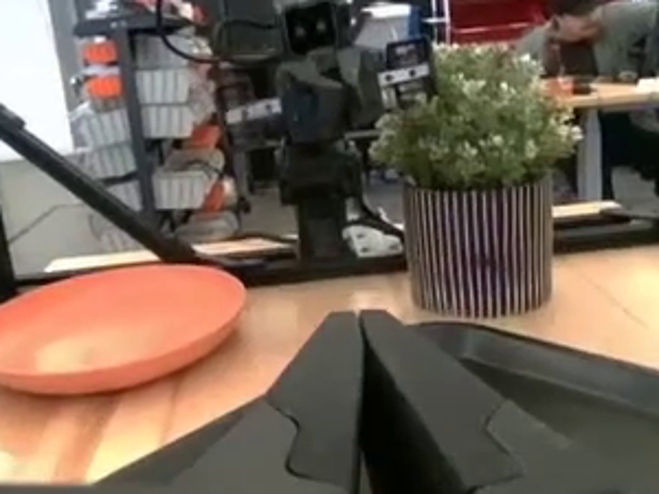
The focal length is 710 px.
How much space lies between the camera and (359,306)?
0.665 m

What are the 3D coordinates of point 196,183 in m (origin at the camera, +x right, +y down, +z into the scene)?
(-0.557, -0.267, 2.914)

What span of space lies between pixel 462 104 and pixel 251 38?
0.212 meters

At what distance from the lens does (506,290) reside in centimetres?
60.1

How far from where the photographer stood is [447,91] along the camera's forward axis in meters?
0.564

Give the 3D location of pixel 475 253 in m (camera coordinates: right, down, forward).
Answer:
(0.118, 0.005, 0.590)

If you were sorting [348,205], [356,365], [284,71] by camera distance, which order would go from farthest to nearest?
[348,205], [284,71], [356,365]

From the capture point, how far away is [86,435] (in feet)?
1.592

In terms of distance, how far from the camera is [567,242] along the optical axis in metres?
0.742

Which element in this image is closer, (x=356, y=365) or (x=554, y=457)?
(x=554, y=457)

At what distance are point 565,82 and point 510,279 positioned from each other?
2.237 metres

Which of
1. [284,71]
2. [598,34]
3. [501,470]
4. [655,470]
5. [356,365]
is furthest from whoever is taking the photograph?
[598,34]

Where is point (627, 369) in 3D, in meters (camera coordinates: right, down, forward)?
(0.191, 0.079, 0.471)

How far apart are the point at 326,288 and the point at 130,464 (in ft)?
1.116

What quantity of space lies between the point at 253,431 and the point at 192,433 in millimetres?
391

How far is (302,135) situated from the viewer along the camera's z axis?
57.8 centimetres

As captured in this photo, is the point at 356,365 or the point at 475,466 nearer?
the point at 475,466

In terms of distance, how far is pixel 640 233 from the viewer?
0.741 metres

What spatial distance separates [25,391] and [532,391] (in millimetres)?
384

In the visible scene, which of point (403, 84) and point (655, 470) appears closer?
point (655, 470)

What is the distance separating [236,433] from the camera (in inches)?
2.65

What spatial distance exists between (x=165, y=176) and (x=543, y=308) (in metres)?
2.408

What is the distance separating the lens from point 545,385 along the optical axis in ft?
1.629
